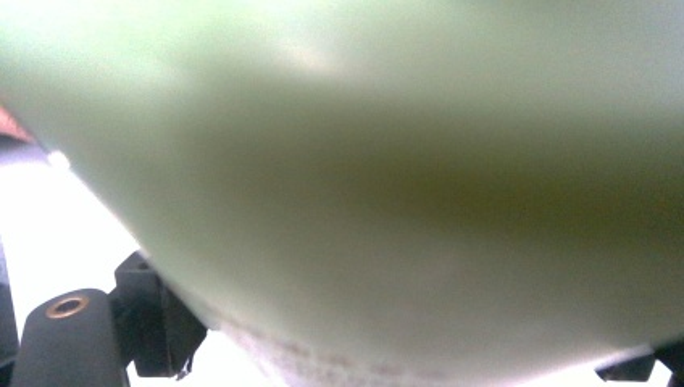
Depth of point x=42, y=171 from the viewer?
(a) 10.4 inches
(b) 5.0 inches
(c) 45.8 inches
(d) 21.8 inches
(a) 10.4 inches
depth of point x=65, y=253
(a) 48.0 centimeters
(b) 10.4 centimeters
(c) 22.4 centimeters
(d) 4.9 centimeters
(c) 22.4 centimeters
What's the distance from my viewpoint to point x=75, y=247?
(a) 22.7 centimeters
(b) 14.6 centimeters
(a) 22.7 centimeters
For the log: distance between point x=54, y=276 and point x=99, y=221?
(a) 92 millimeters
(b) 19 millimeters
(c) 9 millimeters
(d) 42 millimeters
(d) 42 millimeters
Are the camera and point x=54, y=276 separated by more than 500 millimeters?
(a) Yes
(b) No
(b) No
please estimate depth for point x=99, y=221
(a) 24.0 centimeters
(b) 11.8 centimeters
(a) 24.0 centimeters
